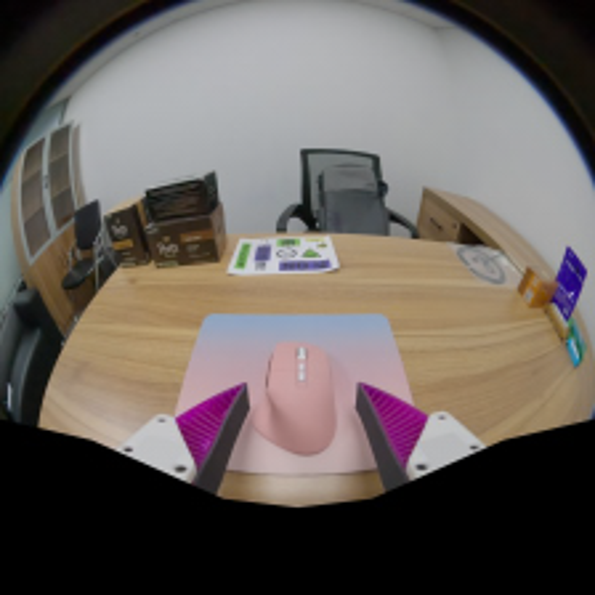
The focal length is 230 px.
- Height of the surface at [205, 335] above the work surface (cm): 0.0
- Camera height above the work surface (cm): 23.2
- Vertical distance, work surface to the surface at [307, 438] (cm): 2.2
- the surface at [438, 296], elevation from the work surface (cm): 0.0
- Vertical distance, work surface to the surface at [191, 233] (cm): 6.8
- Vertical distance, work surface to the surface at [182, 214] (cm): 10.5
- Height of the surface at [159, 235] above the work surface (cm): 7.4
